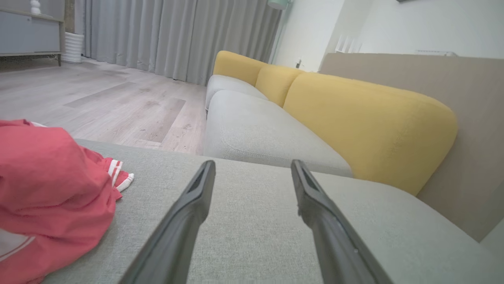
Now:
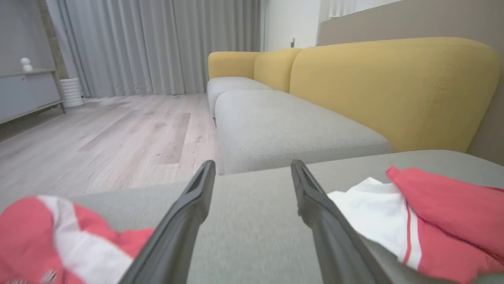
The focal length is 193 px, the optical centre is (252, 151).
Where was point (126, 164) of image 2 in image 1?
[108, 130]
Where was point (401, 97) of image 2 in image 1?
[370, 134]
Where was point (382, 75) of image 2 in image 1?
[361, 112]
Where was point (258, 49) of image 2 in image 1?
[266, 61]
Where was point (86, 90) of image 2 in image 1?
[87, 50]
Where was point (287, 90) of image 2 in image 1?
[281, 105]
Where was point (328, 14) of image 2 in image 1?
[335, 48]
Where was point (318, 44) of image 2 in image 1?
[319, 71]
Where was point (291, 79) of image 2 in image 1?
[288, 96]
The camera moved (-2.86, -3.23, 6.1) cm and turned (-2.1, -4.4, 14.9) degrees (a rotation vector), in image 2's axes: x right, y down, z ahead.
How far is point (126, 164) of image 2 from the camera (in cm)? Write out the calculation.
In image 1: (108, 130)
Lens distortion: small
Without the rotation = (108, 130) rotated by (2.1, 4.4, -14.9) degrees = (128, 158)
Parallax in y = 158 − 164 = -6 px, too small to triangulate
Depth by eye ≈ 114.3 cm
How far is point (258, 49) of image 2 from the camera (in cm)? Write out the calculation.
In image 1: (266, 61)
Lens distortion: small
Without the rotation = (266, 61) rotated by (2.1, 4.4, -14.9) degrees = (256, 49)
Parallax in x = 256 − 258 = -2 px, too small to triangulate
Depth by eye ≈ 330.9 cm
